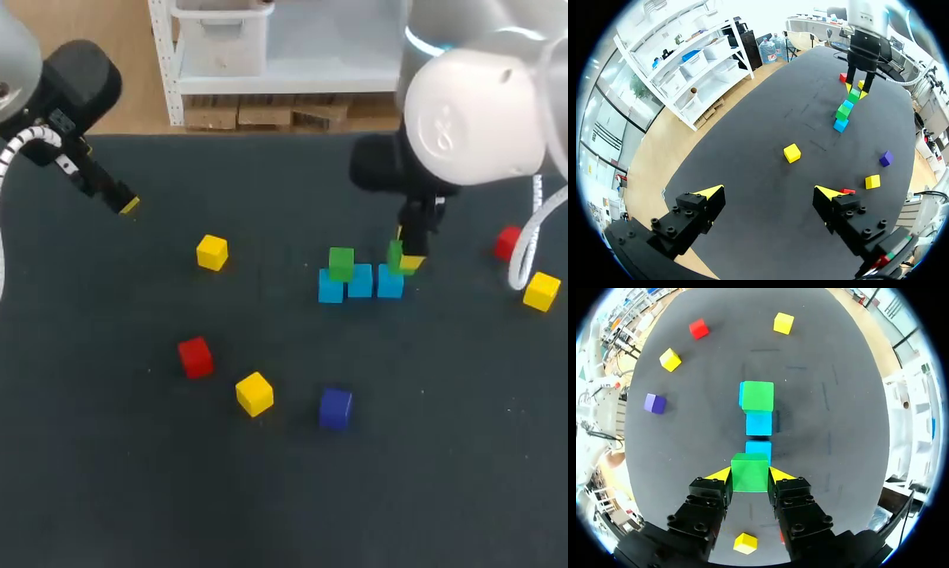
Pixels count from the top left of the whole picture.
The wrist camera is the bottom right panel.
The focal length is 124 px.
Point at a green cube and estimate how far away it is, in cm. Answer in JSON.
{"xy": [749, 471], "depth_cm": 9.2}
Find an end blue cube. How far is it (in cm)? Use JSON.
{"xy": [758, 446], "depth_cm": 14.2}
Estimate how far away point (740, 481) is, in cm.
9.2
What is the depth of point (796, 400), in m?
0.17
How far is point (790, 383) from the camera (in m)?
0.18
